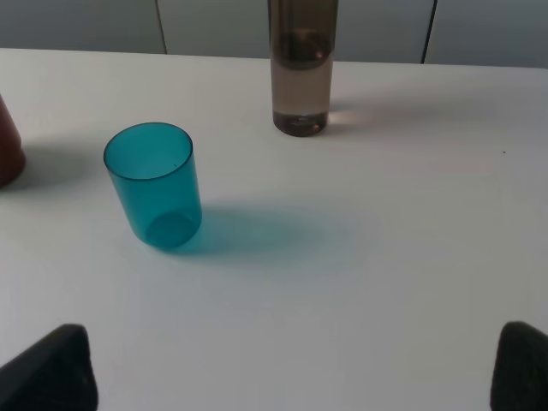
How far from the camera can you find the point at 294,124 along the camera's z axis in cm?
56.5

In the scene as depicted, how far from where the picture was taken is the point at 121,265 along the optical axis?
45.2cm

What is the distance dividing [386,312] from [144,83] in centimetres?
40.3

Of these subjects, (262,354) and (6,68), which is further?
(6,68)

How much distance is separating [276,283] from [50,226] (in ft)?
0.704

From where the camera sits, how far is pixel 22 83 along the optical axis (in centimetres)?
63.3

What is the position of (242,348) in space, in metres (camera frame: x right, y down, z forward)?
(-0.026, 0.110, 0.403)

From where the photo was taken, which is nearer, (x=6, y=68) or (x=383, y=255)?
(x=383, y=255)

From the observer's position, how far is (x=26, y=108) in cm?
59.9

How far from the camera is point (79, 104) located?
60.7cm

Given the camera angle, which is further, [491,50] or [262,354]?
[491,50]

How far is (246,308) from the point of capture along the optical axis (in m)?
0.426

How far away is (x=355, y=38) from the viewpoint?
81.1cm

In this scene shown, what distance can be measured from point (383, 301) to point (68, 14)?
0.675 metres

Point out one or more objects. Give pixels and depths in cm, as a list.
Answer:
- bottle (300, 67): 51.1 cm

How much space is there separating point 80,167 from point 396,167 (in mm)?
324

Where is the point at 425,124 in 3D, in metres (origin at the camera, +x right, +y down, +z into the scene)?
(0.169, -0.092, 0.591)

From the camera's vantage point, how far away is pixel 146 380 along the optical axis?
386 mm
